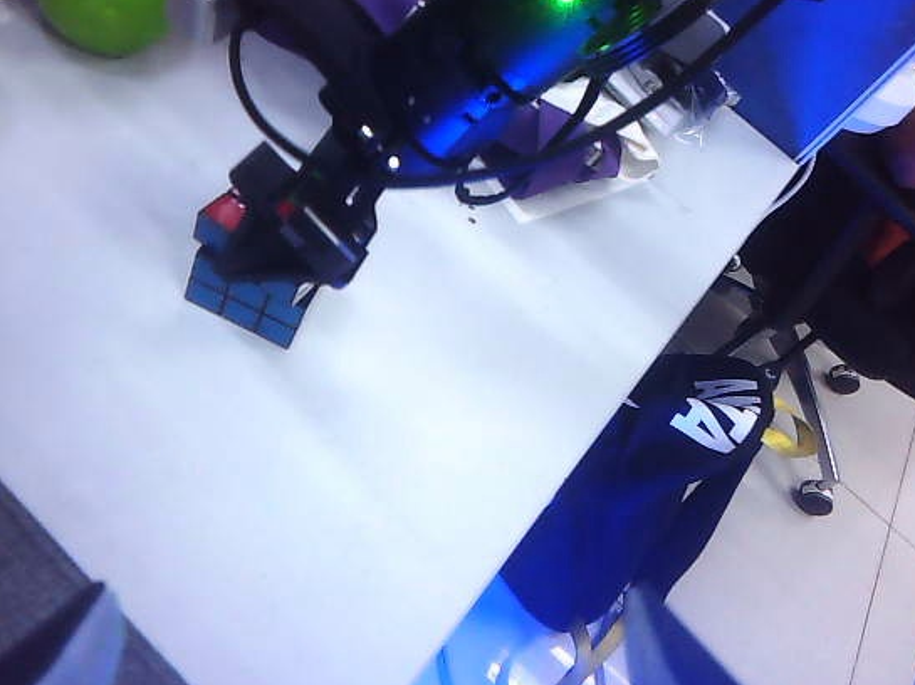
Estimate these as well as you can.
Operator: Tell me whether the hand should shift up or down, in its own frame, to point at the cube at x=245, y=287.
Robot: Down.
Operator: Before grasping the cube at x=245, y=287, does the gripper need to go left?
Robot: Yes.
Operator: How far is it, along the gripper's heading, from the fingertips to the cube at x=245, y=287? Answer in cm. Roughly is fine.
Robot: 25 cm.
